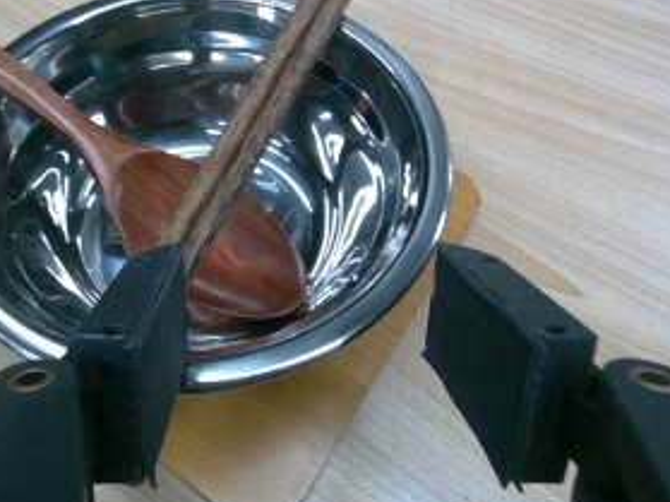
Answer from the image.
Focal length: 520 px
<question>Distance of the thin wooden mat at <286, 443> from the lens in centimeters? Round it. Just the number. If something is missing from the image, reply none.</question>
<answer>14</answer>
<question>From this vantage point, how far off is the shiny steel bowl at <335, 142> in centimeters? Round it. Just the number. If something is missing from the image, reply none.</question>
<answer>17</answer>
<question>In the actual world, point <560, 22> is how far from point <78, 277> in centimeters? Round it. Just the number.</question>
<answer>24</answer>
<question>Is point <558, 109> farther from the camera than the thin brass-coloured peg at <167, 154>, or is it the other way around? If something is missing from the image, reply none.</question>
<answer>none</answer>
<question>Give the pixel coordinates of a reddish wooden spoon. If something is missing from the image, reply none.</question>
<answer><255, 260></answer>
